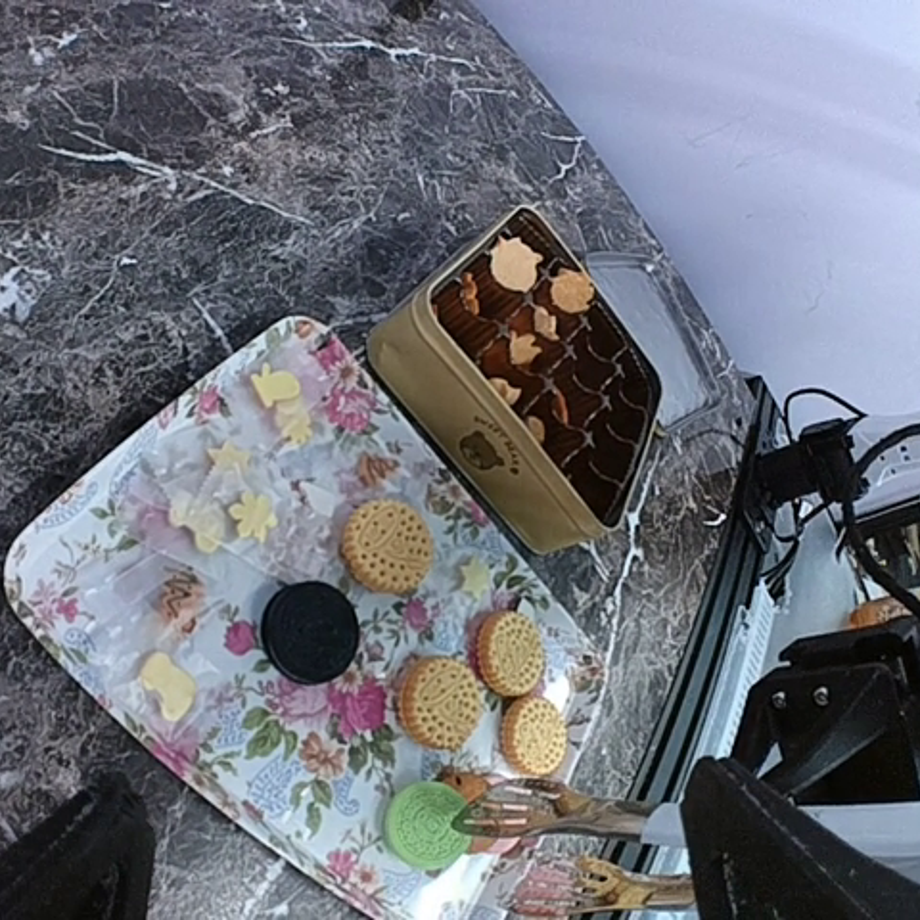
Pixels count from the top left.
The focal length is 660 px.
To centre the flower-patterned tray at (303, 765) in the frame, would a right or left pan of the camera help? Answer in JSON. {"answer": "left"}
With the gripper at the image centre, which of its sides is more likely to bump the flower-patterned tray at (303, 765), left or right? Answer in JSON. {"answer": "left"}
